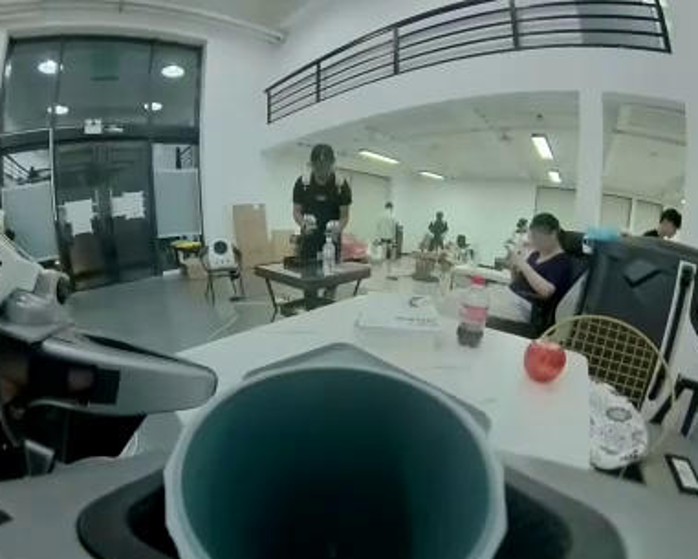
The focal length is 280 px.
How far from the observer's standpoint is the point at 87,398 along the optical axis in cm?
10.1

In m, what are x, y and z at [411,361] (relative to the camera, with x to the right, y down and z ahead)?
(0.125, 0.161, 0.524)

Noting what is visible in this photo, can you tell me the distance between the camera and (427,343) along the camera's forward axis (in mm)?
572

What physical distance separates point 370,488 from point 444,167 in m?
6.06

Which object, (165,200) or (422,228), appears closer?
(165,200)

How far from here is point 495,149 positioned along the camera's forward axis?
4.44 meters

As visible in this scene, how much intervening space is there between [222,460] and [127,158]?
5859 mm

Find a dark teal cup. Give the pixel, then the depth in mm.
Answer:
(336,492), 90 mm

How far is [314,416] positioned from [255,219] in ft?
19.08

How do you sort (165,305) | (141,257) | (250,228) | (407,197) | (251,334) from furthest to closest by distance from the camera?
(407,197), (250,228), (141,257), (165,305), (251,334)

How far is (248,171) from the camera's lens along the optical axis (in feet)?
17.60

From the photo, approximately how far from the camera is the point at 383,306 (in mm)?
696

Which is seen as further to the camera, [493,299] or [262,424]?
[493,299]

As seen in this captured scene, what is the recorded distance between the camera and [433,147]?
5.10 m

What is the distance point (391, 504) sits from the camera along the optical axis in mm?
86

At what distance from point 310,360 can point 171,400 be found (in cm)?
39.2

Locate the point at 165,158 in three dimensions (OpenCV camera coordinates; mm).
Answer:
(-3340, -2344, 4421)

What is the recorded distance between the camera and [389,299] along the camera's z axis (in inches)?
29.71
